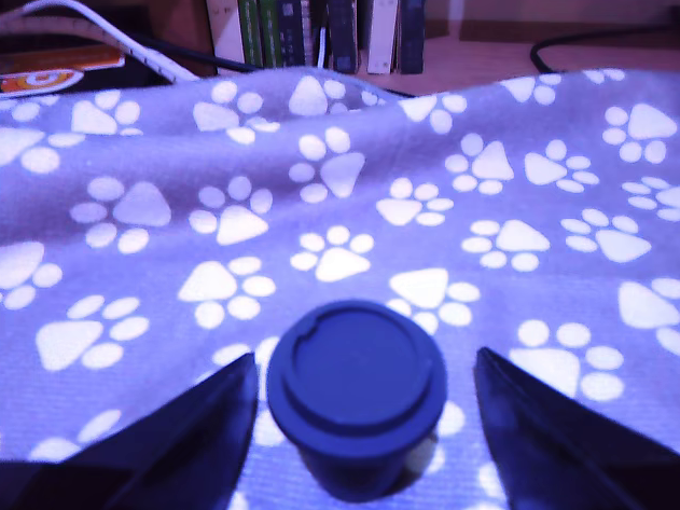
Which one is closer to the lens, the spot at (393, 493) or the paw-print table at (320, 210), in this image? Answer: the spot at (393, 493)
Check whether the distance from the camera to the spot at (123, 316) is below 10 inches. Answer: yep
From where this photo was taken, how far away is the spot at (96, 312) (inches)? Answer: approx. 6.4 inches
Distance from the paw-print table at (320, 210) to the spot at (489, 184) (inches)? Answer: approx. 3.1 inches
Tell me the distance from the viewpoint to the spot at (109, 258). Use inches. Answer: approx. 7.1 inches
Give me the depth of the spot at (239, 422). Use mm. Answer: approx. 112 millimeters
